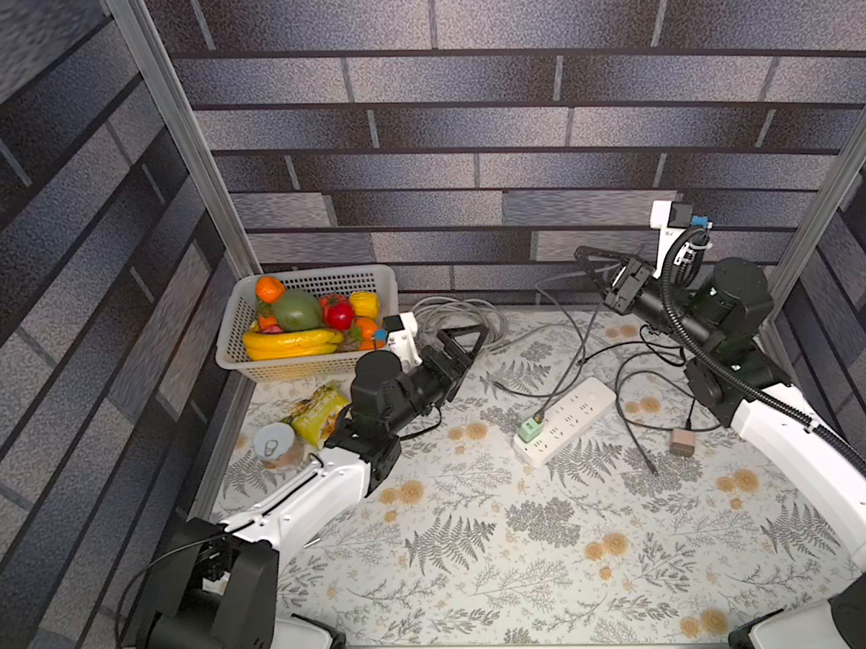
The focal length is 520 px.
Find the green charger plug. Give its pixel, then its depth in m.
(528, 430), 0.941 m
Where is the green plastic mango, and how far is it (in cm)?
(296, 309), 109.7 cm
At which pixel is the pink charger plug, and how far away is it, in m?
(682, 441), 0.981 m
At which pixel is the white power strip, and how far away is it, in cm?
(594, 396), 106.0 cm
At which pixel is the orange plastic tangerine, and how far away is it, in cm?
(269, 289), 110.9 cm
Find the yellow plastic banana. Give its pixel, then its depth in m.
(260, 344), 1.081 m
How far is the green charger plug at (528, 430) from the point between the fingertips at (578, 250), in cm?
38.3
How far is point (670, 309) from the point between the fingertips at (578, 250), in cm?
14.2
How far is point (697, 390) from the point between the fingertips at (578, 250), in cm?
22.8
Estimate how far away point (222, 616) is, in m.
0.428
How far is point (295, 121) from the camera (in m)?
0.928
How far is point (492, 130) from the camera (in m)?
0.954
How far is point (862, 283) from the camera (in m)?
0.957
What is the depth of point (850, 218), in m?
0.991
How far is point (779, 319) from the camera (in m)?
1.261
